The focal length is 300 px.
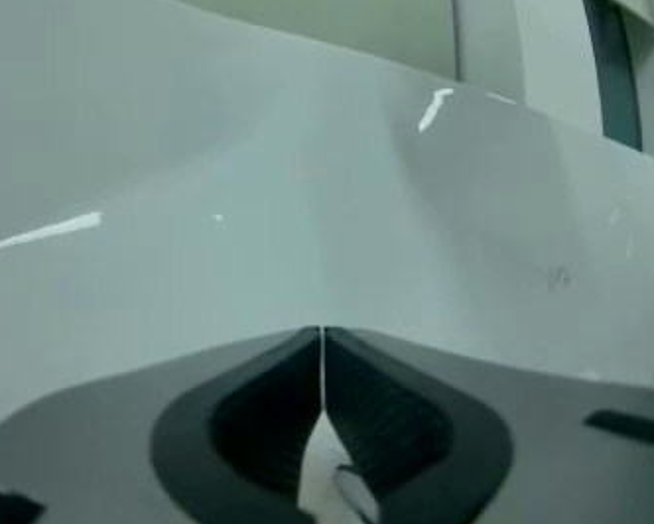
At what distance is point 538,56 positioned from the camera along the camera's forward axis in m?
0.34

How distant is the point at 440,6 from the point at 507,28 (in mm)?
185

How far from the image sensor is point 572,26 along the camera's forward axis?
33.3 centimetres

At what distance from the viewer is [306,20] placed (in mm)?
411

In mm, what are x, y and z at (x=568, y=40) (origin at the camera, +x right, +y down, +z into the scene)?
(435, -358, 338)

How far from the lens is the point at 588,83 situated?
36.2 cm

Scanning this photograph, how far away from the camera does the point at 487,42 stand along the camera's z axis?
1.319ft

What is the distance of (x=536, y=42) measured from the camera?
33.3 centimetres

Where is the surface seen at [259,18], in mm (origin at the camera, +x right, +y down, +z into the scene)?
(-122, -415, 395)

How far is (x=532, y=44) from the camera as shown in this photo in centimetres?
33.3

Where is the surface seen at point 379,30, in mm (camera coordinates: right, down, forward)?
(102, -425, 438)

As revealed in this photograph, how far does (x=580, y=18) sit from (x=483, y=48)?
213mm

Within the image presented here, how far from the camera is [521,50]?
0.34 meters

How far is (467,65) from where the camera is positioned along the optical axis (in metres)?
0.46
